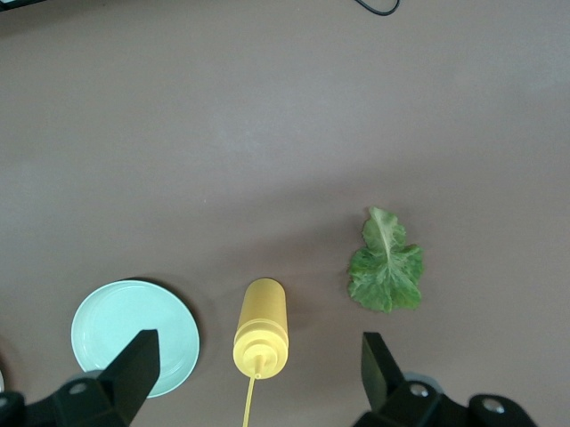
To reach the lettuce leaf, the hand has to go right.
The range from the camera to the lettuce leaf is 51.7 cm.
